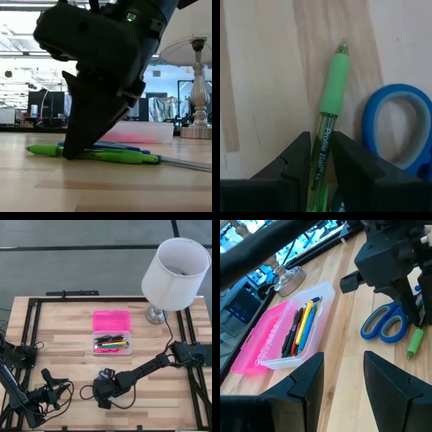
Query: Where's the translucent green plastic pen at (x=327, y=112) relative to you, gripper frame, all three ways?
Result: Right: 2 mm, then up: 18 mm, then back: 4 mm
